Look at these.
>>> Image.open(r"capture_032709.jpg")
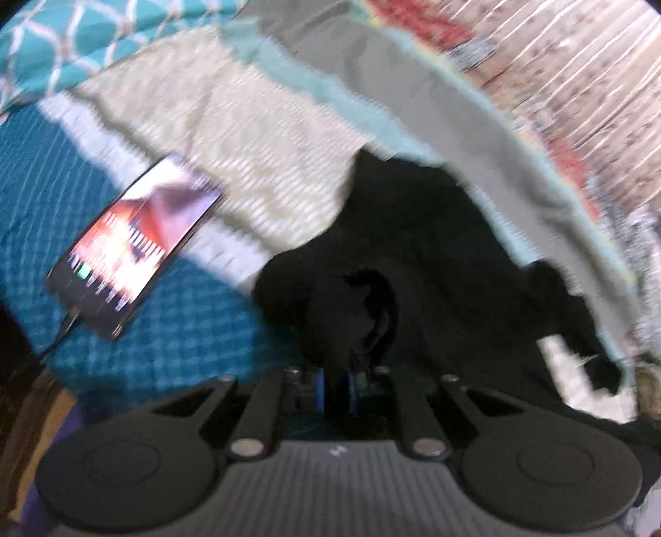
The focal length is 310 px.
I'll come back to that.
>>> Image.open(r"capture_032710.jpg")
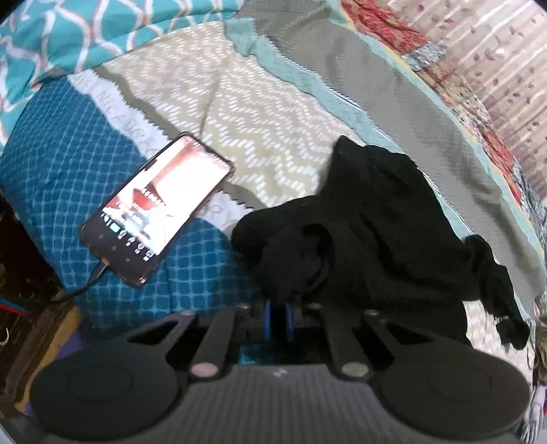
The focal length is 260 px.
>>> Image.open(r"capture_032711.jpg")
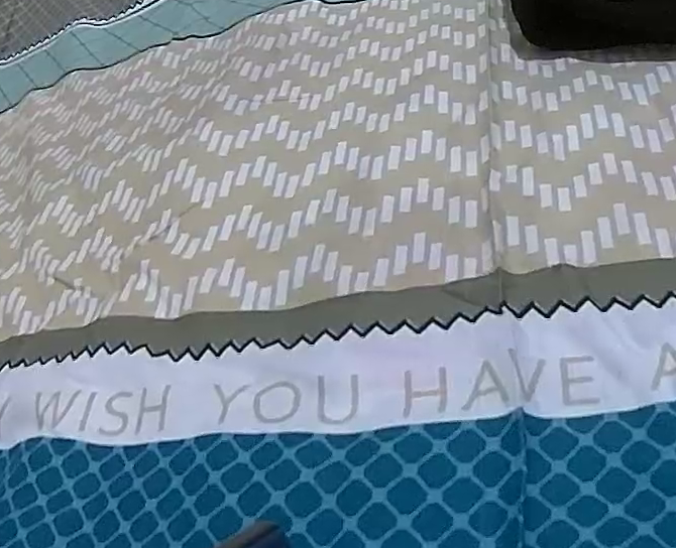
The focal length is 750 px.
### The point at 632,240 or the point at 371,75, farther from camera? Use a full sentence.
Comparing the point at 371,75 and the point at 632,240, the more distant object is the point at 371,75.

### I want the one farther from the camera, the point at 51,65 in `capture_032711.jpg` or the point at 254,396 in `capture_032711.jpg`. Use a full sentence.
Of the two, the point at 51,65 in `capture_032711.jpg` and the point at 254,396 in `capture_032711.jpg`, the farther is the point at 51,65 in `capture_032711.jpg`.

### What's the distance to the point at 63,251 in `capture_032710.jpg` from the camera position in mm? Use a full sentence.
The point at 63,251 in `capture_032710.jpg` appears at a camera distance of 164 mm.

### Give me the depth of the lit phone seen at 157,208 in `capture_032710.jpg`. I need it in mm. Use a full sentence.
The distance between the lens and the lit phone seen at 157,208 in `capture_032710.jpg` is 207 mm.

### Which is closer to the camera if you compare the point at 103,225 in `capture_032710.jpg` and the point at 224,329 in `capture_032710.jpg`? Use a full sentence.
Of the two, the point at 103,225 in `capture_032710.jpg` and the point at 224,329 in `capture_032710.jpg`, the one nearest the camera is the point at 224,329 in `capture_032710.jpg`.

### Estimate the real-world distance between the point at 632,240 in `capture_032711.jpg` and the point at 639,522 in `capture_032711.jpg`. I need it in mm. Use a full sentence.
A straight line from the point at 632,240 in `capture_032711.jpg` to the point at 639,522 in `capture_032711.jpg` would be 109 mm long.

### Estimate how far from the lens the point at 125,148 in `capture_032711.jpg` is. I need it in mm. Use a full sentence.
From the lens, the point at 125,148 in `capture_032711.jpg` is about 407 mm away.

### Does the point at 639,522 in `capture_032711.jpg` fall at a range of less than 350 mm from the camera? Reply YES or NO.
YES

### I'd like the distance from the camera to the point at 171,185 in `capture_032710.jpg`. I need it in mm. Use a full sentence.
From where the picture was taken, the point at 171,185 in `capture_032710.jpg` is about 221 mm away.

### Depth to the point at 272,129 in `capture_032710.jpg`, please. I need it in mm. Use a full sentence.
The point at 272,129 in `capture_032710.jpg` sits 313 mm from the camera.

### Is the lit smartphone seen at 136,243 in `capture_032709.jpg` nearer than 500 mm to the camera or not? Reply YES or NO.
YES

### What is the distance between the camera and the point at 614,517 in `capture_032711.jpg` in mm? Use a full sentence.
The distance from the camera to the point at 614,517 in `capture_032711.jpg` is 181 mm.

